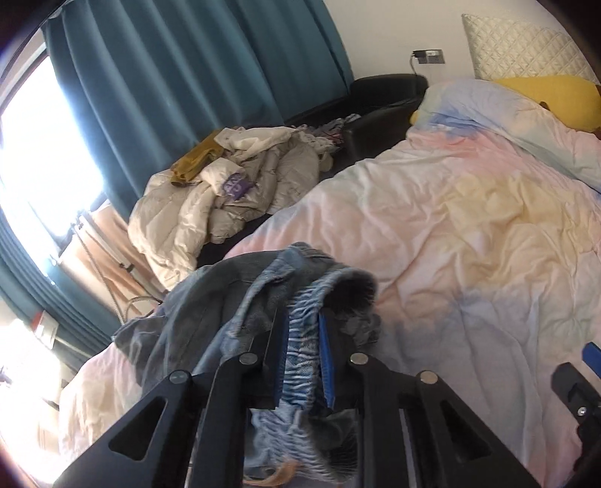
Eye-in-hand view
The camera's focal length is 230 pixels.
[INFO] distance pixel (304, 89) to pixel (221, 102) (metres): 0.533
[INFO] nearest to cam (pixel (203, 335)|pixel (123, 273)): pixel (203, 335)
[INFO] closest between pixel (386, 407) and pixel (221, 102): pixel (386, 407)
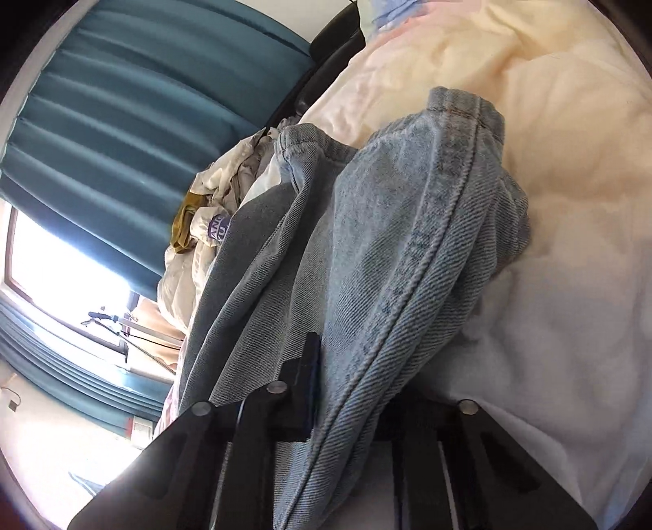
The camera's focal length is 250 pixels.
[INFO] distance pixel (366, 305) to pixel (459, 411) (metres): 0.047
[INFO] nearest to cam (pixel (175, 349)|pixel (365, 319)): pixel (365, 319)
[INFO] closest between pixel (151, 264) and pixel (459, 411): pixel (459, 411)
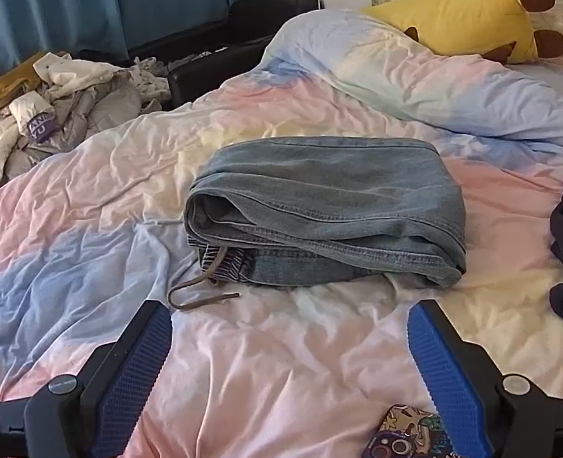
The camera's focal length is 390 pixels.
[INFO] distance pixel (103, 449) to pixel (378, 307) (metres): 0.375
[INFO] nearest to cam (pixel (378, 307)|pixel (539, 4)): pixel (378, 307)
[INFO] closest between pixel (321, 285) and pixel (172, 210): pixel (321, 285)
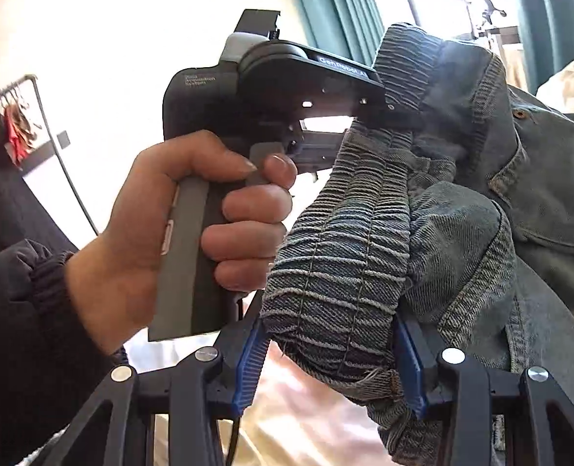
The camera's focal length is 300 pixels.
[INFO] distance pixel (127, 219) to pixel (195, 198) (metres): 0.033
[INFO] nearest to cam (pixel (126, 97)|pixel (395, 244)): pixel (395, 244)
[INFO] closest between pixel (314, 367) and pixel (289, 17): pixel (314, 367)
